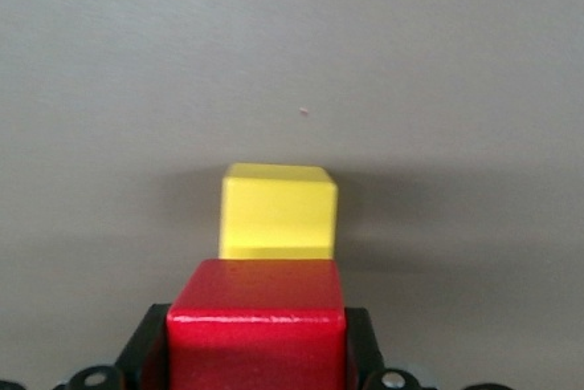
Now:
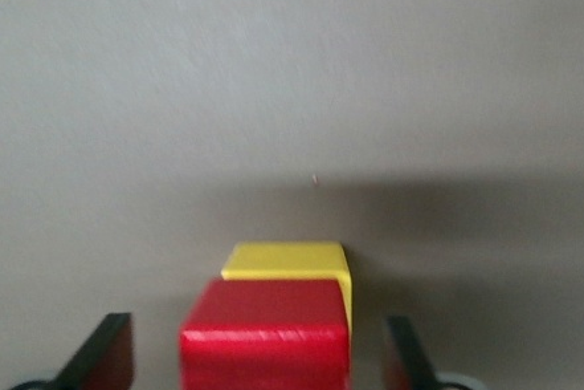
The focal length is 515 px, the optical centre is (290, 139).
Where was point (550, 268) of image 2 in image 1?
[497, 199]
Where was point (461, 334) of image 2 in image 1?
[419, 252]
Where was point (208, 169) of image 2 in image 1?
[209, 95]
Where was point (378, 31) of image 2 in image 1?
out of view
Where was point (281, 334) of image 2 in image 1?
moved
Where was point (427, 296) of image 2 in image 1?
[393, 218]
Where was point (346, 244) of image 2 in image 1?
[327, 169]
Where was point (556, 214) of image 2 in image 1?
[506, 153]
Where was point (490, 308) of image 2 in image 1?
[445, 231]
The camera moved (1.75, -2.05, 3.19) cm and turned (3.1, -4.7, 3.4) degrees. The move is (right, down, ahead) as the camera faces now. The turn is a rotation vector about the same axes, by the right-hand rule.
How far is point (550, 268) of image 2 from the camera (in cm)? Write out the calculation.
Match in image 1: (497, 199)
Lens distortion: small
With the camera's turn undone = (497, 199) rotated by (-3.1, 4.7, -3.4) degrees = (554, 216)
Disparity in y = 216 - 268 = -52 px
Pixels from centre = 216 - 139 = 77 px
Depth = (focal length * move down - pixels from centre * move ahead) / disparity = (515 * (-2.05) - 77 * 3.19) / (-52) = (-1055.75 - 245.63) / (-52) = -1301.38 / (-52) = 25.0 cm
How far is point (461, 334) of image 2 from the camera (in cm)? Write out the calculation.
Match in image 1: (419, 252)
Lens distortion: small
With the camera's turn undone = (419, 252) rotated by (-3.1, 4.7, -3.4) degrees = (475, 275)
Disparity in y = 275 - 334 = -59 px
Pixels from centre = 275 - 139 = 136 px
Depth = (focal length * move down - pixels from centre * move ahead) / disparity = (515 * (-2.05) - 136 * 3.19) / (-59) = (-1055.75 - 433.84) / (-59) = -1489.59 / (-59) = 25.2 cm
